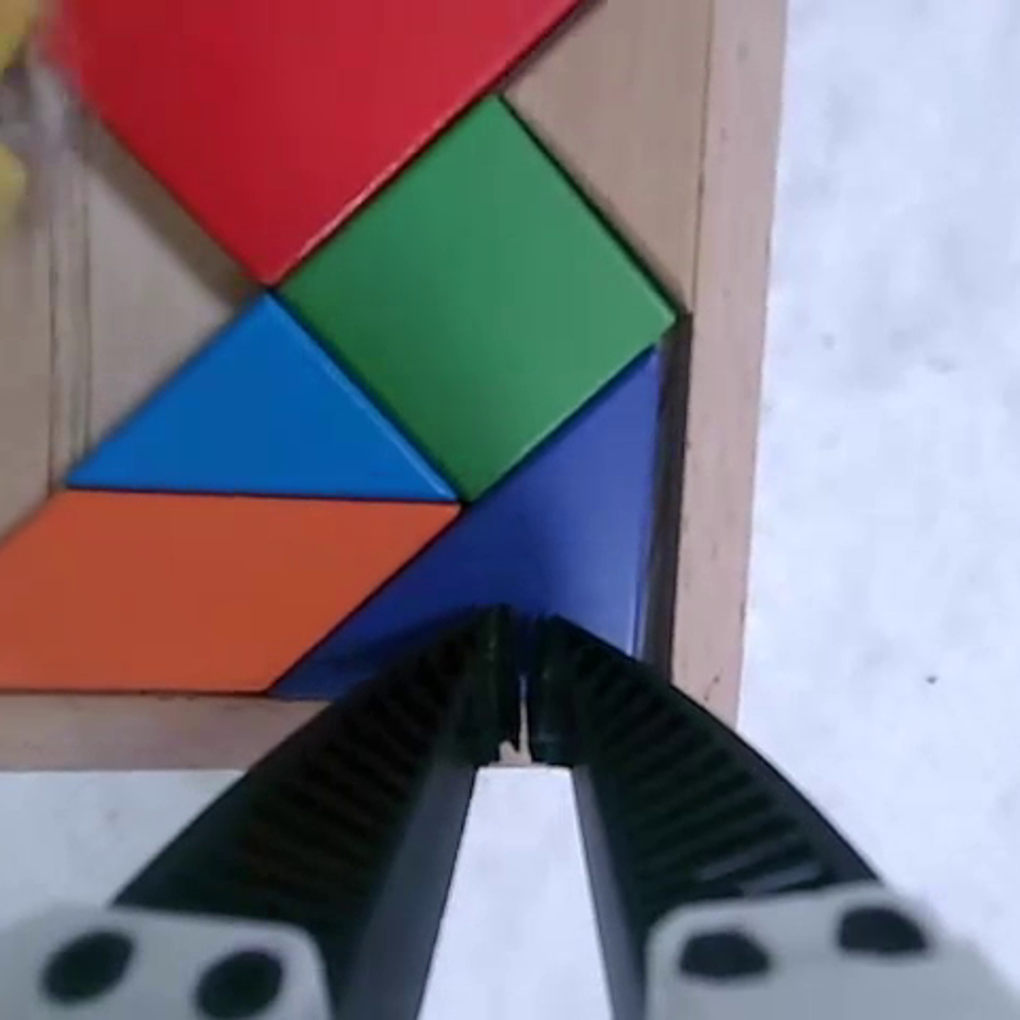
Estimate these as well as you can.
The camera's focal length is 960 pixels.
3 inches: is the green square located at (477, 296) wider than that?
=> no
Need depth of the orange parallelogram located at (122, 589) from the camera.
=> The depth of the orange parallelogram located at (122, 589) is 4.6 inches.
